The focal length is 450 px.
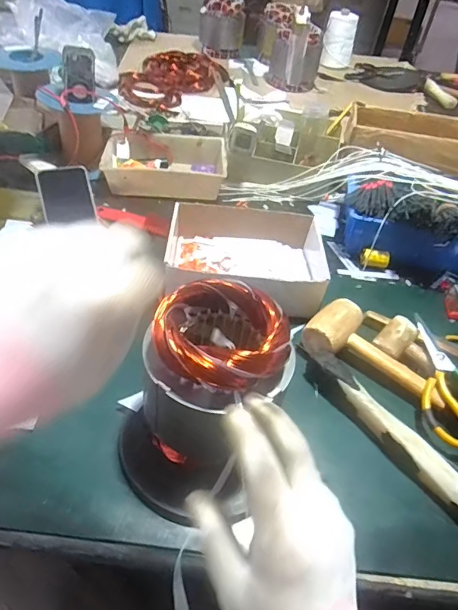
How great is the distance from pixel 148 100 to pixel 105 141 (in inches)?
16.30

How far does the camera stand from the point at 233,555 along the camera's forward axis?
26.8 cm

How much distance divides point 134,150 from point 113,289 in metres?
0.86

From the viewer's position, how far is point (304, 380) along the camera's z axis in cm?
61.1

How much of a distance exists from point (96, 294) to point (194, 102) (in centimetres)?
124.4

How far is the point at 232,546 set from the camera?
0.27 meters

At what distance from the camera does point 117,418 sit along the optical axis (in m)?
0.54

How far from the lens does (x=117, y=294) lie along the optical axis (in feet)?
0.75

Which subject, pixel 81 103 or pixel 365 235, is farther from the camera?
pixel 81 103

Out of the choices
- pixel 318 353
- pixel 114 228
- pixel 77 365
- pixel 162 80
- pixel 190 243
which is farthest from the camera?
pixel 162 80

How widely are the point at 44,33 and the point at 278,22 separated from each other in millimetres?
763

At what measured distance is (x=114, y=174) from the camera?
883 mm

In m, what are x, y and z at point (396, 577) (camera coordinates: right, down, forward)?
(0.168, 0.274, 0.450)

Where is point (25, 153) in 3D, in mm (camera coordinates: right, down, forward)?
(-410, -306, 900)

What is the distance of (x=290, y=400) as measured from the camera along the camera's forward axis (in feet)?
1.90

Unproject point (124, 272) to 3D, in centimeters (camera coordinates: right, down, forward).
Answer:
(-5.6, -1.7, 23.7)

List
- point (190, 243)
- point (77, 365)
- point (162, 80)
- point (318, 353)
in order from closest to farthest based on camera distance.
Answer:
point (77, 365) → point (318, 353) → point (190, 243) → point (162, 80)

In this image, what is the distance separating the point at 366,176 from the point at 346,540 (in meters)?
0.74

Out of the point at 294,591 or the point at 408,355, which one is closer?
the point at 294,591

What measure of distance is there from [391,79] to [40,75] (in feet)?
3.94

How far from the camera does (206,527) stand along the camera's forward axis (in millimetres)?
280

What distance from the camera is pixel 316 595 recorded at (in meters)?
0.25

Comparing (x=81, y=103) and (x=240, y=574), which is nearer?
(x=240, y=574)
